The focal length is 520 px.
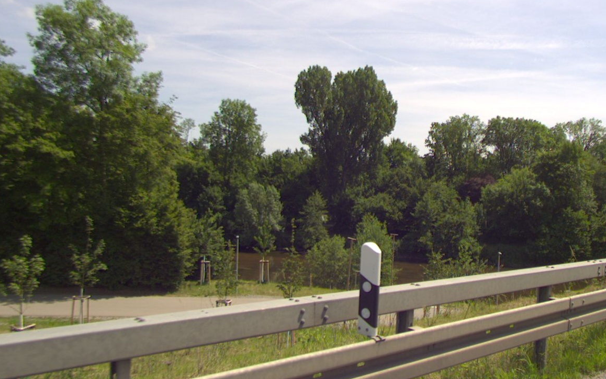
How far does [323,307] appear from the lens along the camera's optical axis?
1344 inches

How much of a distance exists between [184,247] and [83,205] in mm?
7434

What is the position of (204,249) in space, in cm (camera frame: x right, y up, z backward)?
(-708, -425, -3883)

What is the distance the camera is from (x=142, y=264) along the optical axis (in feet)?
121

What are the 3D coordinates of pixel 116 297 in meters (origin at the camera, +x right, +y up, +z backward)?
(-11.98, -6.78, -34.80)

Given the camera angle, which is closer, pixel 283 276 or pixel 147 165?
pixel 283 276

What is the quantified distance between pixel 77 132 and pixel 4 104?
4.51 meters

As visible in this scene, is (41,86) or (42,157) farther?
(41,86)

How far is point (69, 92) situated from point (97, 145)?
376 cm

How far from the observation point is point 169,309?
32468 mm

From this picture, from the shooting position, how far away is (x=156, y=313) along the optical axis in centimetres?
3137

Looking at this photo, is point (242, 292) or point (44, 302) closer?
point (44, 302)

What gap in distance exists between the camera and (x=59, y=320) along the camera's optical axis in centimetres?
2951

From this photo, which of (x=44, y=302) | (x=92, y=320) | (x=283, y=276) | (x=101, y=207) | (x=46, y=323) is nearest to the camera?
(x=283, y=276)

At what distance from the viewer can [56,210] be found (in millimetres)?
35165

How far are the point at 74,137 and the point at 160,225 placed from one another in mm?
7616

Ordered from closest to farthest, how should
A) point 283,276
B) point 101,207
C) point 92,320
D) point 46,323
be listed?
point 283,276
point 46,323
point 92,320
point 101,207

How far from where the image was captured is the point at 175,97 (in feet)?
126

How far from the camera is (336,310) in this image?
33.4 metres

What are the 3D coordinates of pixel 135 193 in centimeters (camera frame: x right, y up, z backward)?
(-1127, -32, -3661)

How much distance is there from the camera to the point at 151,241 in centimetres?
3953

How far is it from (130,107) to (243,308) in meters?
14.5

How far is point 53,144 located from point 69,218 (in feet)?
15.1
